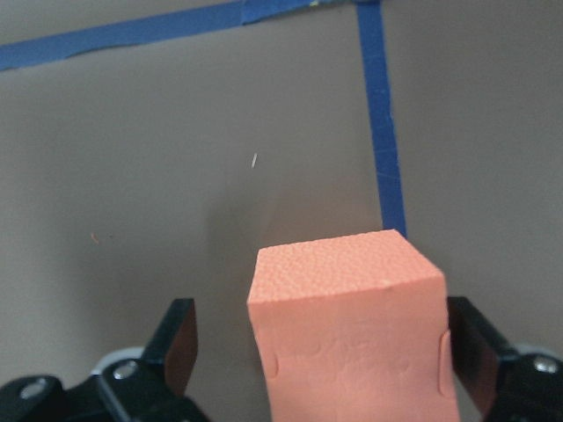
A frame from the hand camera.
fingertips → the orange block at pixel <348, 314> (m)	0.039
